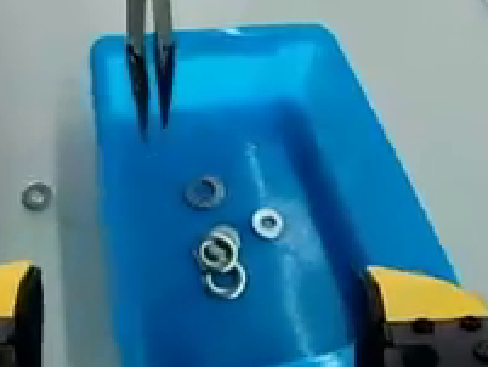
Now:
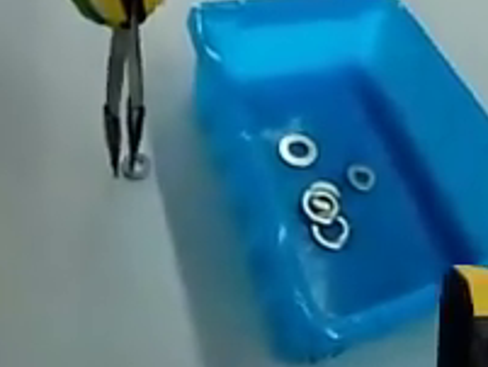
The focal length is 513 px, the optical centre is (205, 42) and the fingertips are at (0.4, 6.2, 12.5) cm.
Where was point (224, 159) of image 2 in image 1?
[111, 201]
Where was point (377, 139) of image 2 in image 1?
[295, 181]
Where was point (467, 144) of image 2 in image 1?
[379, 191]
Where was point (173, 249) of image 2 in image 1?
[62, 291]
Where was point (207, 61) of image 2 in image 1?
[102, 99]
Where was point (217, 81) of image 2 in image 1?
[112, 119]
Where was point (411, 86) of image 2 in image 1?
[335, 125]
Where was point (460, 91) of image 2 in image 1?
[377, 134]
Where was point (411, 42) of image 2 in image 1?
[338, 78]
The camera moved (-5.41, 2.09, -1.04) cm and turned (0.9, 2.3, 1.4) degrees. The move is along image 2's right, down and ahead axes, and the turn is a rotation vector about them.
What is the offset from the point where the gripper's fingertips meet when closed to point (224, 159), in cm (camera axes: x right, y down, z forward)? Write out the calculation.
In image 1: (111, 201)
Lens distortion: small
With the camera's turn undone = (111, 201) rotated by (-0.9, -2.3, -1.4) degrees = (93, 214)
Disparity in x = 93 − 224 = -131 px
Pixels from centre = 93 − 205 = -112 px
Depth = (focal length × move right − pixels from centre × move ahead) ÷ disparity = (513 × (-5.41) − (-112) × (-1.04)) ÷ (-131) = (-2775.33 − 116.48) ÷ (-131) = -2891.81 ÷ (-131) = 22.1 cm
Right of the camera = (x − centre x) × depth ÷ focal length = (224 − 205) × 22.1 ÷ 513 = 0.8 cm
Down from the camera = (y − centre y) × depth ÷ focal length = (159 − 42) × 22.1 ÷ 513 = 5.0 cm
Offset = (right, down, depth) − fingertips = (0.8, 5.0, 22.1) − (0.4, 6.2, 12.5) = (0.4, -1.2, 9.6) cm
If I closed now, would that point be between the fingertips? no
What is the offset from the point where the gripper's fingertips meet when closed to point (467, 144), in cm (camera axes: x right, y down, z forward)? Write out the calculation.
In image 1: (379, 191)
Lens distortion: too large to triangulate
Depth ≈ 21.7 cm
Right of the camera ≈ 12.4 cm
Down from the camera ≈ 4.8 cm
Offset = (right, down, depth) − fingertips = (12.4, 4.8, 21.7) − (0.4, 6.2, 12.5) = (12.0, -1.4, 9.2) cm
If I closed now, would that point be between the fingertips? no
